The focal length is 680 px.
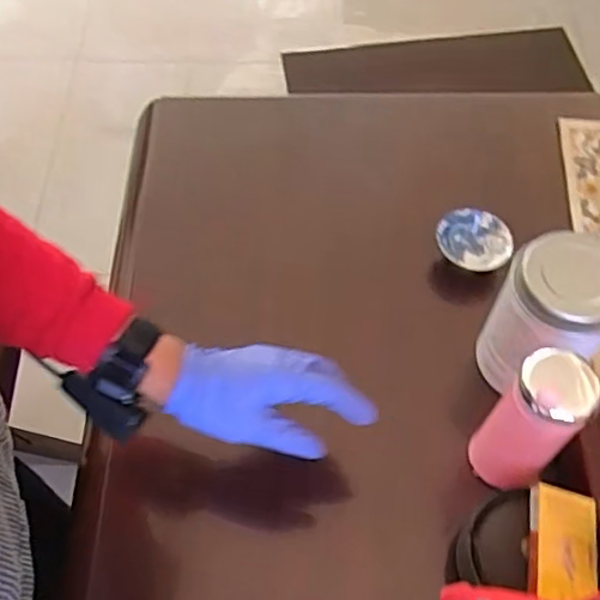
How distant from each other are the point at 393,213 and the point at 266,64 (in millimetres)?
1346

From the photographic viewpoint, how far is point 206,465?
75.6 cm

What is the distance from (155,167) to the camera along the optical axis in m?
0.93

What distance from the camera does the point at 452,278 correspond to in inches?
30.65

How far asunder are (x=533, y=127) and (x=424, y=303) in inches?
11.00

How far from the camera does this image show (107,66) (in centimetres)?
209.6

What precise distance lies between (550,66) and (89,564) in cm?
127.6

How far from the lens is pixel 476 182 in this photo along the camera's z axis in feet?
2.95

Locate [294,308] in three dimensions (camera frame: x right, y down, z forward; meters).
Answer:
(-0.008, 0.012, 0.927)

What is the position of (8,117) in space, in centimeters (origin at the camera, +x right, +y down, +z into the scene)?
(-92.4, -57.7, 217.5)

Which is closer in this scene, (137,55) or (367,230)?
(367,230)

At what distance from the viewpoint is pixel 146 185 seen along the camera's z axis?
927 millimetres

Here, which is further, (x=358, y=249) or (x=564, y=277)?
(x=358, y=249)

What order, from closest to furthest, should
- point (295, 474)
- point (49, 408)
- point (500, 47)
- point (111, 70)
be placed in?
point (295, 474) → point (49, 408) → point (500, 47) → point (111, 70)

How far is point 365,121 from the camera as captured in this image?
90.2 centimetres

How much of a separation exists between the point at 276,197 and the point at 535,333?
457 millimetres

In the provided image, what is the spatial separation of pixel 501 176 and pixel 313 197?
24.8 cm

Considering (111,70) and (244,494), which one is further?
(111,70)

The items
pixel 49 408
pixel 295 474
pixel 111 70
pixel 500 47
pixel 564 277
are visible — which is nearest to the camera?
pixel 564 277

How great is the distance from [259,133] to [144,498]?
49.2 centimetres

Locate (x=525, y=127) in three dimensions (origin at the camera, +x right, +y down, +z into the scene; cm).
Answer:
(28.9, -22.1, 88.2)

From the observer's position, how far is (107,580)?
30.57 inches

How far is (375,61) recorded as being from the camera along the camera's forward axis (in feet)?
4.69
